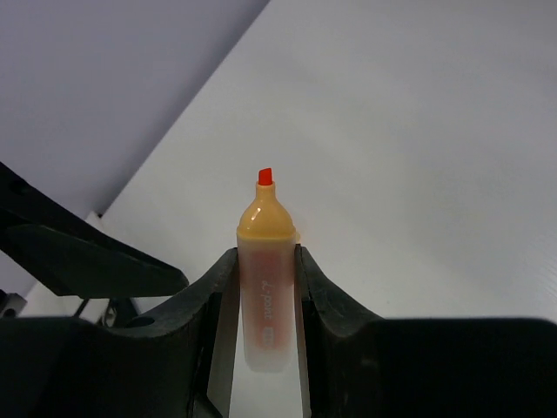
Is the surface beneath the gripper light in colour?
Yes, it is.

Which is closest to the camera between the uncapped orange highlighter located at 266,292 and the spot at 81,58? Format: JSON
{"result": "uncapped orange highlighter located at 266,292"}

Identify whichever of the spot at 116,373 and the spot at 165,43 lies farther from the camera. Format: JSON
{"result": "spot at 165,43"}

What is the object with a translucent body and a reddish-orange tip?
An uncapped highlighter

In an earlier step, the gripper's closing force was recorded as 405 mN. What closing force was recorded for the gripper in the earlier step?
405 mN

Depth ordering question: the spot at 489,68 in front of the spot at 80,42 relative to the camera? Format: JSON
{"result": true}

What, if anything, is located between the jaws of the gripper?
An orange highlighter

